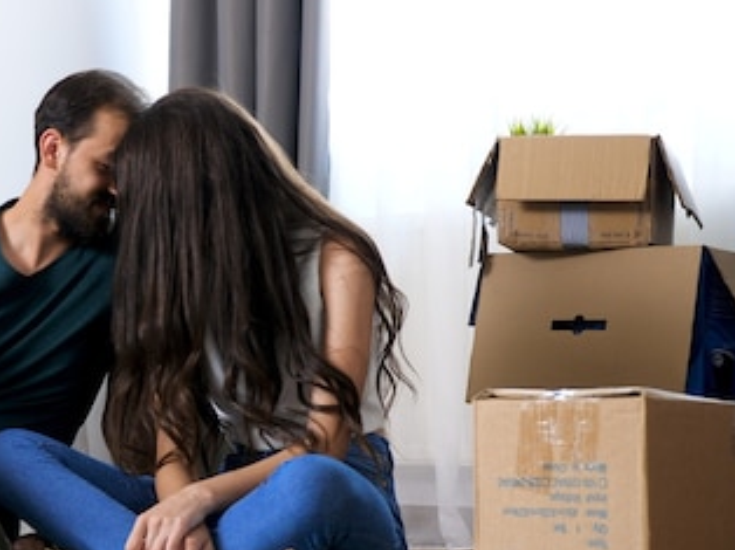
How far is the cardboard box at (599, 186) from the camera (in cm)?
300.6
